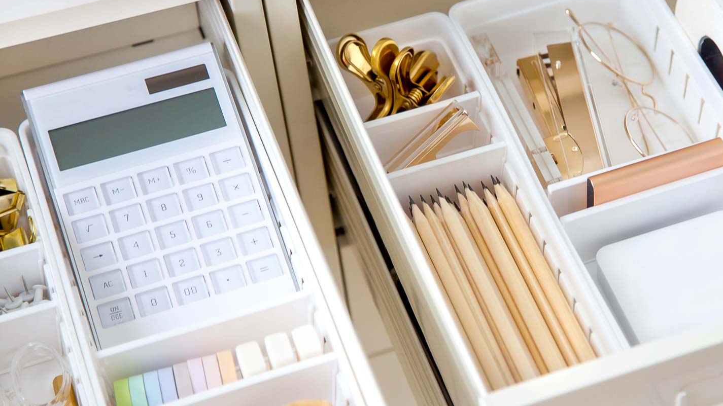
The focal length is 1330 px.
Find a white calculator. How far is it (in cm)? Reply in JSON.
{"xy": [157, 196], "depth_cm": 79.9}
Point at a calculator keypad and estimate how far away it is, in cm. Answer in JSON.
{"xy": [173, 236], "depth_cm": 79.1}
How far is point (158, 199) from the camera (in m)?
0.80
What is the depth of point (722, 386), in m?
0.71
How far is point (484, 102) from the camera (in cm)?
86.7
